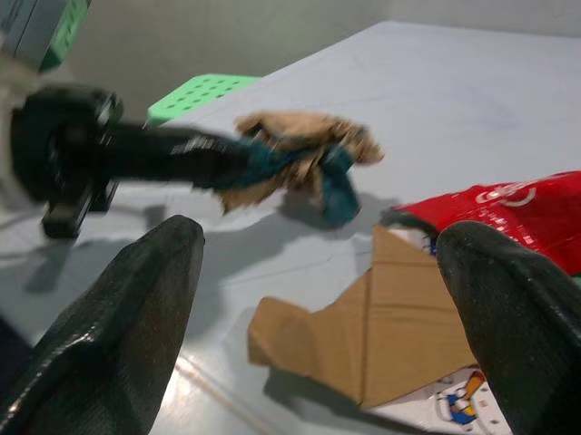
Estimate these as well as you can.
Distance of pixel (454, 141) from the lens (cm)?
Approximately 32.8 cm.

I want to know how far pixel (29, 129) is from the camera. Use cm.
It's about 15.9 cm away.

Distance between pixel (395, 375) and pixel (311, 273) please
Use cm.
Straight line: 7.5 cm.

Camera-to-pixel (395, 375) range (cm)?
I'd estimate 15.0 cm.

What's the range from the camera to pixel (24, 257) (cm)?
About 22.5 cm.

